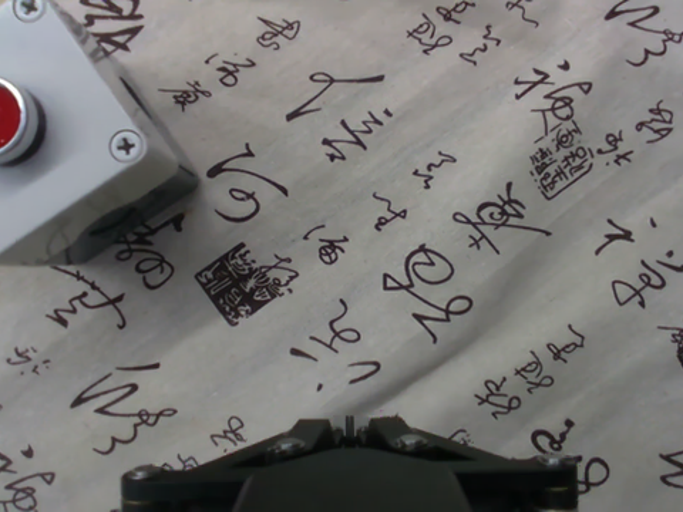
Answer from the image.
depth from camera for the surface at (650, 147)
The camera depth at the surface at (650, 147) is 308 millimetres.
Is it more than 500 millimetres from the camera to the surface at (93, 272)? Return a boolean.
False
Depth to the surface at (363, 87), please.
The surface at (363, 87) appears at a camera distance of 308 millimetres.
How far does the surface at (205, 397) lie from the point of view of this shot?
Looking through the camera, the surface at (205, 397) is about 306 millimetres away.
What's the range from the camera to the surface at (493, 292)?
The camera depth at the surface at (493, 292) is 304 millimetres.
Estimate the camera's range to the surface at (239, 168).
The distance from the camera to the surface at (239, 168) is 308 millimetres.
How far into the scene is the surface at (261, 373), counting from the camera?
The camera is separated from the surface at (261, 373) by 306 millimetres.
